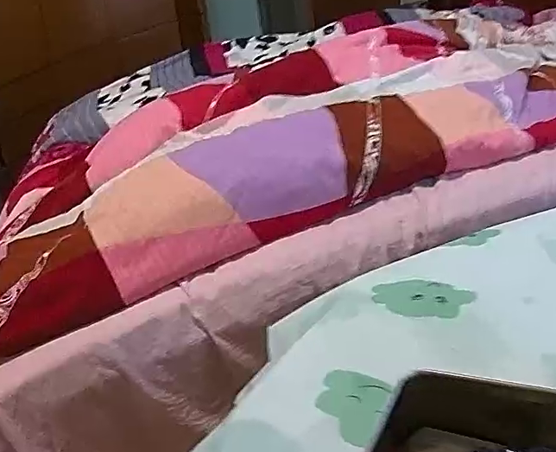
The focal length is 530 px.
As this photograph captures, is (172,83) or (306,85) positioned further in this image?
(172,83)

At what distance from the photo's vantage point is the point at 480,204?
806 millimetres

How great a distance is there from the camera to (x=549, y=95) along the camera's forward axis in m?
0.987

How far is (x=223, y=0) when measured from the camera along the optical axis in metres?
3.645

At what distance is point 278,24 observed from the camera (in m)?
3.511

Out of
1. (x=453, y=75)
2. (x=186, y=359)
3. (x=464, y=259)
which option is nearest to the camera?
(x=464, y=259)

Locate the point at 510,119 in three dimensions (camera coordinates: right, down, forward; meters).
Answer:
(0.421, -0.215, 0.923)

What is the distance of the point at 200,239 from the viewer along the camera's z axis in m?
0.736

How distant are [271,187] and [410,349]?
512mm

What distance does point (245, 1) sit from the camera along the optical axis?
371.1cm

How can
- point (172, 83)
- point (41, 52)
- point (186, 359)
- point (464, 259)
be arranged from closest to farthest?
1. point (464, 259)
2. point (186, 359)
3. point (172, 83)
4. point (41, 52)

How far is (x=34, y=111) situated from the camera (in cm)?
280.5

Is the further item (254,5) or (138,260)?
(254,5)

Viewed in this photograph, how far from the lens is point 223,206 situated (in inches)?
29.65

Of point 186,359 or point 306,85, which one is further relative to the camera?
point 306,85

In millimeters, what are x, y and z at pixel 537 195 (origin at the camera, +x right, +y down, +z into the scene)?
(429, -63, 821)

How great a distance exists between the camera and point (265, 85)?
105.1cm

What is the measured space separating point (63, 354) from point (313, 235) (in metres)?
0.387

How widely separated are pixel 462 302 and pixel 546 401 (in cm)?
12.7

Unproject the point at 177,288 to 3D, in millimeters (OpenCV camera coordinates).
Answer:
(-139, 79, 719)

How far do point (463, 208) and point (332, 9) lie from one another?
265.7cm

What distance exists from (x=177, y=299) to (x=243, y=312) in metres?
0.091

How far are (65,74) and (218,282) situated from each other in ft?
8.438
